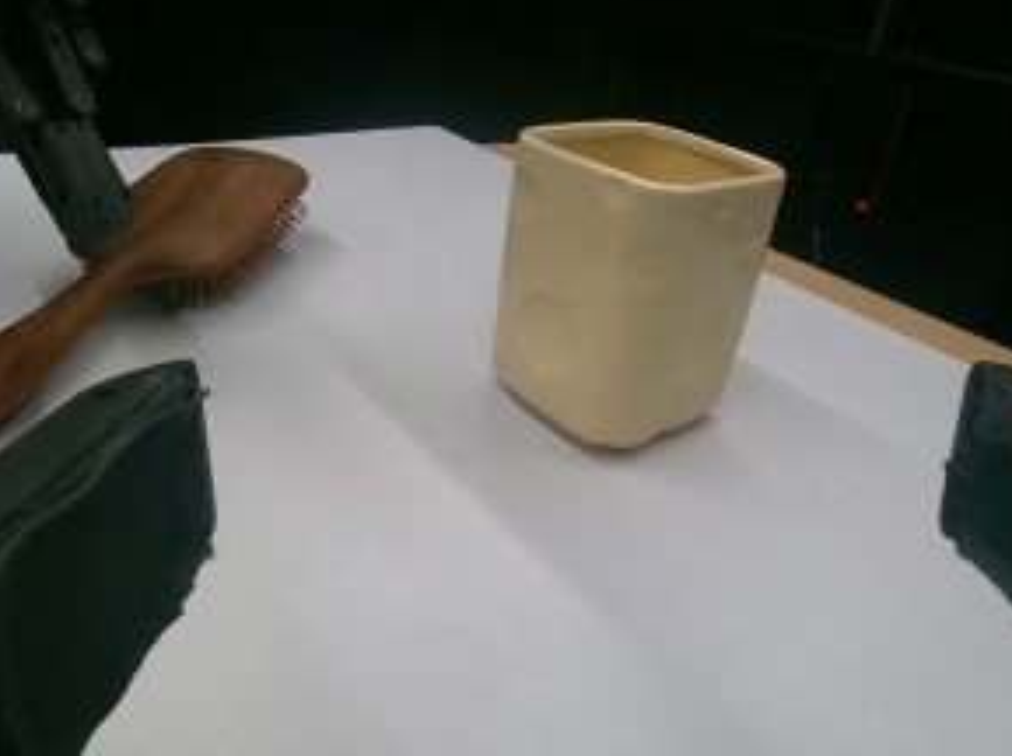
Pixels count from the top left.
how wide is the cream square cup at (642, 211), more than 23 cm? No.
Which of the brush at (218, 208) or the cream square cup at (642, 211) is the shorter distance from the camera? The cream square cup.
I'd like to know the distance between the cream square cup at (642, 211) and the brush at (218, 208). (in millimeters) Roughly 225 mm.
